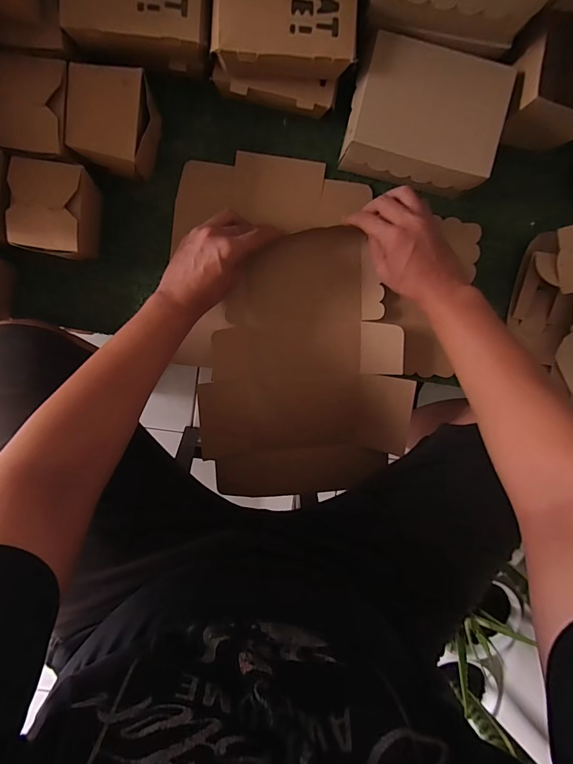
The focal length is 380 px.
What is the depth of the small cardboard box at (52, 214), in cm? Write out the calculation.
Edges: (51, 160), (51, 254)
Physical size ≈ 11.6 cm
Size in the image = 254 − 160 = 94 px
Depth = focal length × physical size / size in the image = 380 × 11.6 / 94 = 46.9 cm
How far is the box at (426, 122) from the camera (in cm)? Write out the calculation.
Edges: (353, 97), (501, 135)
Physical size ≈ 18.1 cm
Size in the image = √((501 − 353)² + (135 − 97)²) = 153 px
Depth = focal length × physical size / size in the image = 380 × 18.1 / 153 = 45.0 cm
